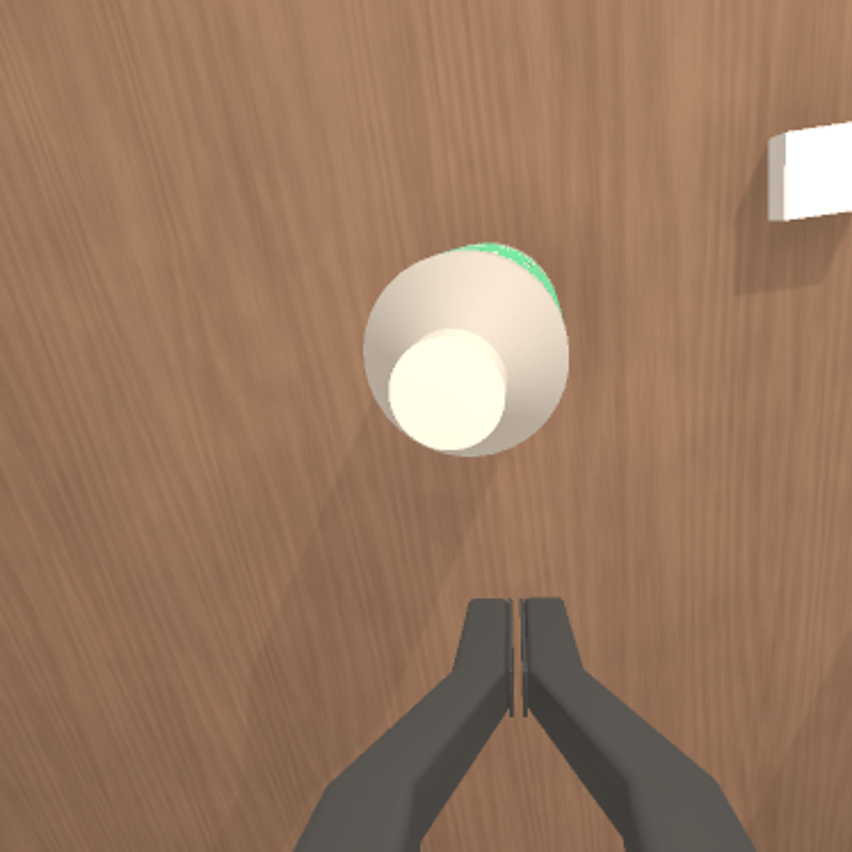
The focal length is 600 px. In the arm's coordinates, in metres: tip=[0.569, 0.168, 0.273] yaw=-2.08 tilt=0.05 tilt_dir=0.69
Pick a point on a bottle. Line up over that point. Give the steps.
Bottle: pixel (455, 364)
Spot straight below the gripper: (528, 400)
Offset right in the picture ≈ -0.016 m
Offset up in the picture ≈ 0.049 m
Picture right, in the arm's axes = (cos(yaw), sin(yaw)) = (cos(-2.08), sin(-2.08)) = (-0.487, -0.873)
Picture up, in the arm's axes = (-sin(yaw), cos(yaw)) = (0.873, -0.487)
Move = offset right × picture right + offset up × picture up = -0.016 × (-0.487, -0.873) + 0.049 × (0.873, -0.487) = (0.051, -0.010) m
New position = tip + move = (0.569, 0.168) + (0.051, -0.010) = (0.620, 0.158) m
Length of the move = √(0.051² + (-0.010)²) = 0.052 m
Lined up to begin with (within 0.02 m)? 0.052 ≥ 0.02, so no
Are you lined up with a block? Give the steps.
Block: pixel (825, 170)
Spot straight below the gripper: (528, 400)
Offset right in the picture ≈ 0.121 m
Offset up in the picture ≈ 0.099 m
Picture right, in the arm's axes = (cos(yaw), sin(yaw)) = (cos(-2.08), sin(-2.08)) = (-0.487, -0.873)
Picture up, in the arm's axes = (-sin(yaw), cos(yaw)) = (0.873, -0.487)
Move = offset right × picture right + offset up × picture up = 0.121 × (-0.487, -0.873) + 0.099 × (0.873, -0.487) = (0.028, -0.154) m
New position = tip + move = (0.569, 0.168) + (0.028, -0.154) = (0.597, 0.014) m
Length of the move = √(0.028² + (-0.154)²) = 0.157 m
Lined up (within 0.02 m)? 0.157 ≥ 0.02, so no
